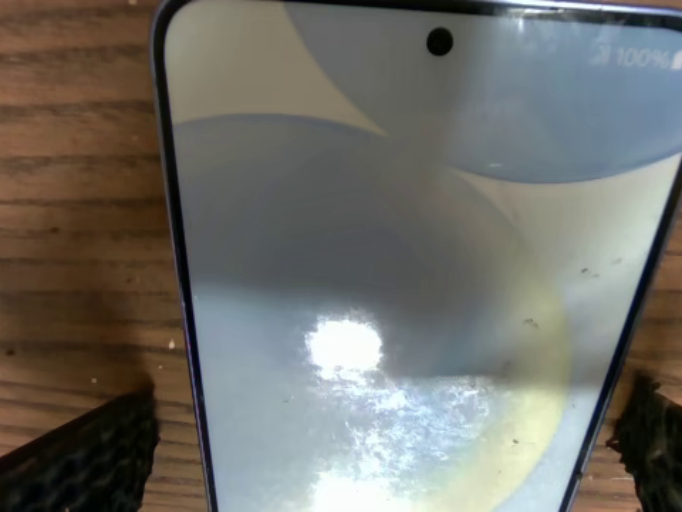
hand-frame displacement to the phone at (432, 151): Right 9 mm, up 57 mm and back 5 mm
